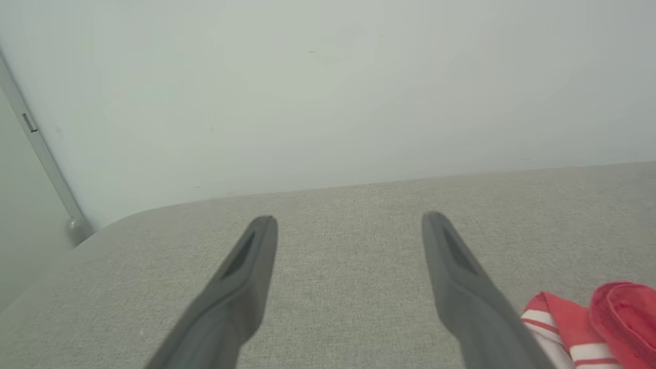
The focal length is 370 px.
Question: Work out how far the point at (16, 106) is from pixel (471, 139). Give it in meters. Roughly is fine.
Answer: About 0.86 m

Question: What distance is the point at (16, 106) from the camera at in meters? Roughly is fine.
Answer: About 0.74 m

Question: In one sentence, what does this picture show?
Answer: Two dark gripper fingers reach over a plain grey surface in front of a pale wall, with some bright cloth-like material in the lower right corner.

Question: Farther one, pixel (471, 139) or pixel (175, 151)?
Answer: Pixel (175, 151)

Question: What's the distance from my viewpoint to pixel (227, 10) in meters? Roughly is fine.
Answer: About 0.63 m

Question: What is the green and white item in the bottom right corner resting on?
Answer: The item in that corner is red and white, not green and white, and it is resting on the grey surface.

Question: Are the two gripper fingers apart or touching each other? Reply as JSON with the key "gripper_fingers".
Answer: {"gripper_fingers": "apart"}

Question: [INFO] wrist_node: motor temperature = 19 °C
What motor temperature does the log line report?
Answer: The log line reports a motor temperature of 19 °C.

